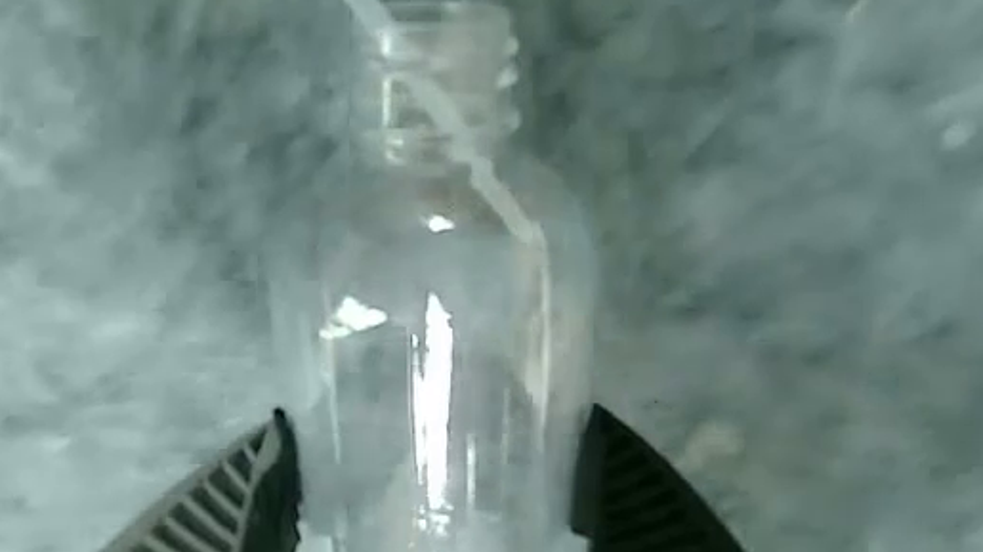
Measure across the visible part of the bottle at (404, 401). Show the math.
True size ≈ 4.7 cm
Endpoints: (291, 401), (590, 401)
Size in pixels = 590 - 291 = 299 px
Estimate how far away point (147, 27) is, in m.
0.111
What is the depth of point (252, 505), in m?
0.111
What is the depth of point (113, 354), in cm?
13.7
